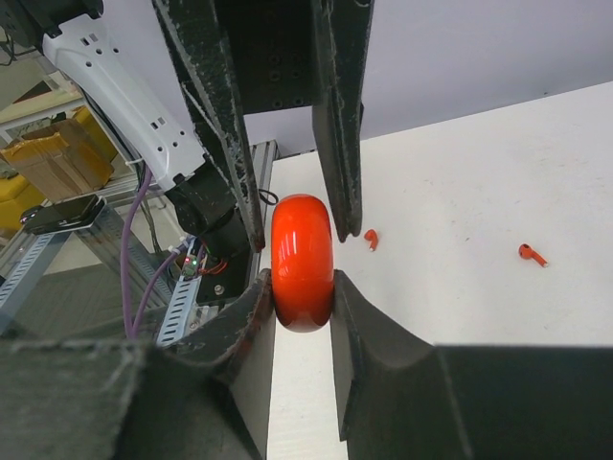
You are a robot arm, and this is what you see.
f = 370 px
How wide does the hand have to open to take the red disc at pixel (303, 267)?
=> 1.9 cm.
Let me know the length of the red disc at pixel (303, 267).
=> 4.5 cm.
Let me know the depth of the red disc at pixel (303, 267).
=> 11.2 cm.
